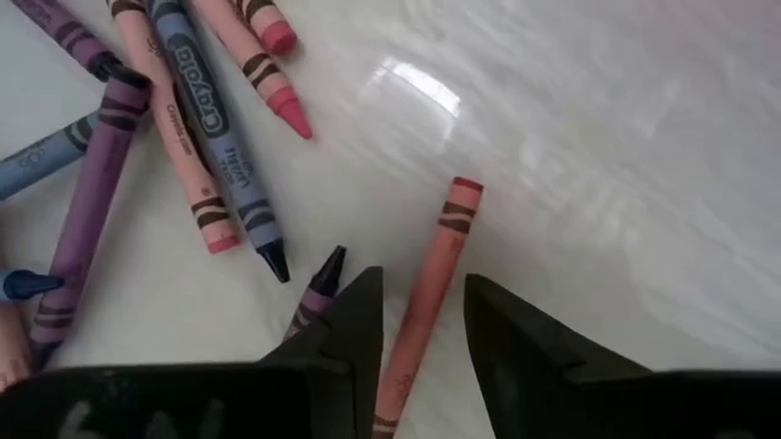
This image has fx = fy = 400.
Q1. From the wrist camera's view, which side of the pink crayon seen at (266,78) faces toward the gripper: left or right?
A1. right

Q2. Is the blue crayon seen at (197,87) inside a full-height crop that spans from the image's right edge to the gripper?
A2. no

